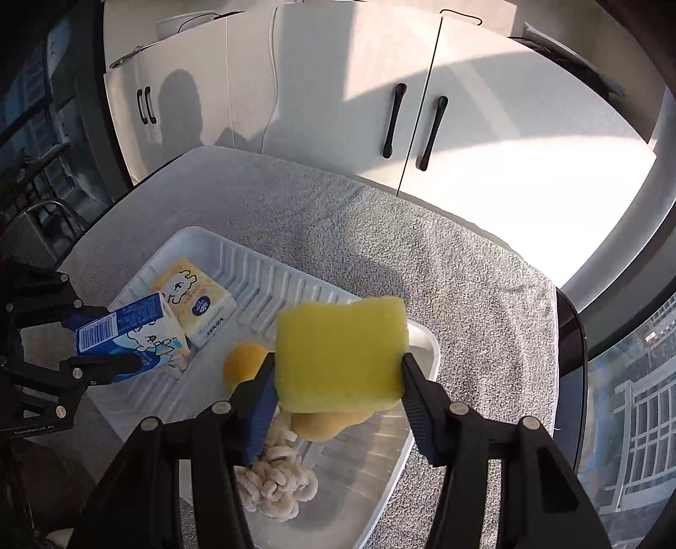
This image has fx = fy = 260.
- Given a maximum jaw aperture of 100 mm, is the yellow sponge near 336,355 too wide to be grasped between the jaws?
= No.
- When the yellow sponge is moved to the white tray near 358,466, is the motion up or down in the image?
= down
